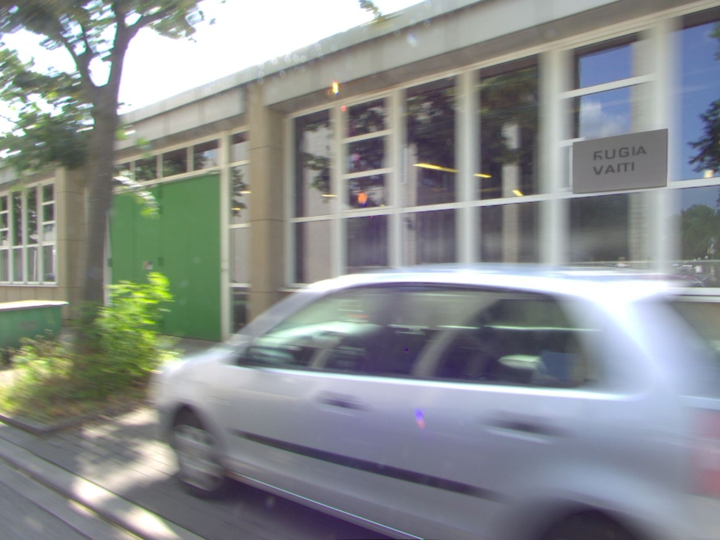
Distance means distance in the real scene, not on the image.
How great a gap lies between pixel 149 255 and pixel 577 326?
35.4 feet

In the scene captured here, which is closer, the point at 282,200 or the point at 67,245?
the point at 282,200

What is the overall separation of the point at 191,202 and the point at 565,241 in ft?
25.8

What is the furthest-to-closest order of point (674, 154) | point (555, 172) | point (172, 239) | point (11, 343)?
point (172, 239)
point (11, 343)
point (555, 172)
point (674, 154)

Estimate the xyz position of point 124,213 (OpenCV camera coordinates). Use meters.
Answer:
(-5.96, -1.39, 11.63)

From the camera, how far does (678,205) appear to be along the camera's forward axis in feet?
15.7

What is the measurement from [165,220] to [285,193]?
392cm

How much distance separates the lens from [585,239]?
17.5 feet

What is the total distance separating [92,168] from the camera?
216 inches

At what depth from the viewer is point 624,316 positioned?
1626 millimetres

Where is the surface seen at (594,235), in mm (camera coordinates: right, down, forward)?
(2907, -409, 5310)

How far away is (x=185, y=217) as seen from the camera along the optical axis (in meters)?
10.1

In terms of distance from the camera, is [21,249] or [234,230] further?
[21,249]

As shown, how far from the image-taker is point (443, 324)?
2.25m

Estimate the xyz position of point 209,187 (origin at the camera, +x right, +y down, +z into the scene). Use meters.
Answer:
(-3.17, -1.68, 9.64)

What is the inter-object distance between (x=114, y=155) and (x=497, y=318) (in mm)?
5042

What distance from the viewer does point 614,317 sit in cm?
164

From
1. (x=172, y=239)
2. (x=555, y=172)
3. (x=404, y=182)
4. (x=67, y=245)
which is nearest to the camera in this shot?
(x=555, y=172)

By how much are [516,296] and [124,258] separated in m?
11.9

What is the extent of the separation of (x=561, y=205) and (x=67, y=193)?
12589 millimetres

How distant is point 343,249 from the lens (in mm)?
7558

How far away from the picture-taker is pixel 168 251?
415 inches
